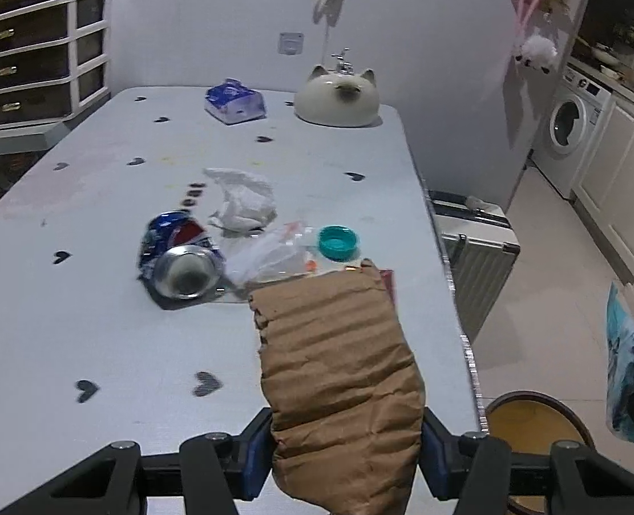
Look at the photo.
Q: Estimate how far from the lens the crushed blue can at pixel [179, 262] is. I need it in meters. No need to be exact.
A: 0.41
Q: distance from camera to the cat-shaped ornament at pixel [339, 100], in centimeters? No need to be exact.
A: 81
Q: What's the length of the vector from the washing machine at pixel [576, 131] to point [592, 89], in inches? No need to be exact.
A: 13
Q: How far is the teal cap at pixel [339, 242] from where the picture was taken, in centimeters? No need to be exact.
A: 53
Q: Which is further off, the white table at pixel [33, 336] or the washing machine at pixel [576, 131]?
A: washing machine
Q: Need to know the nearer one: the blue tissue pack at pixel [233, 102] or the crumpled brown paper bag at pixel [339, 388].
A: crumpled brown paper bag
